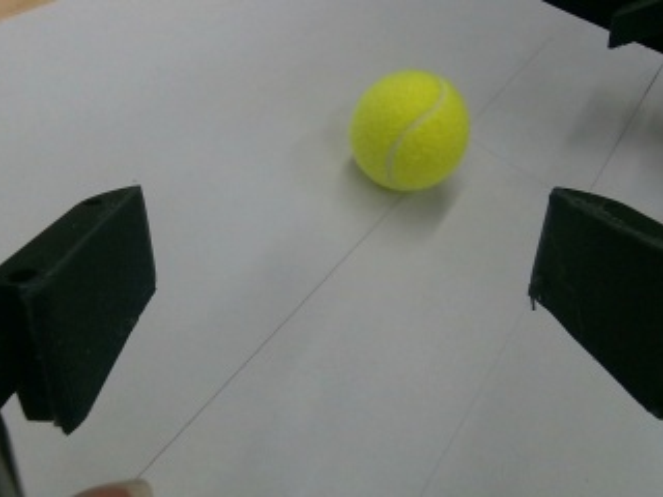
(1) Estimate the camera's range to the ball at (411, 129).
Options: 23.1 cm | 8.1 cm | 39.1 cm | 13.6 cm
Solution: 23.1 cm
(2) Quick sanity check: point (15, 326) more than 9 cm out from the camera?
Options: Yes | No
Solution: No
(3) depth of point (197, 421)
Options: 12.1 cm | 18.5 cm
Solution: 18.5 cm
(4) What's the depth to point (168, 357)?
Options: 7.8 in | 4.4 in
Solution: 7.8 in
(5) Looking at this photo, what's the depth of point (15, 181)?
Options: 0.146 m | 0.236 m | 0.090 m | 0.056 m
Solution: 0.236 m
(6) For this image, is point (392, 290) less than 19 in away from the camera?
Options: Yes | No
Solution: Yes
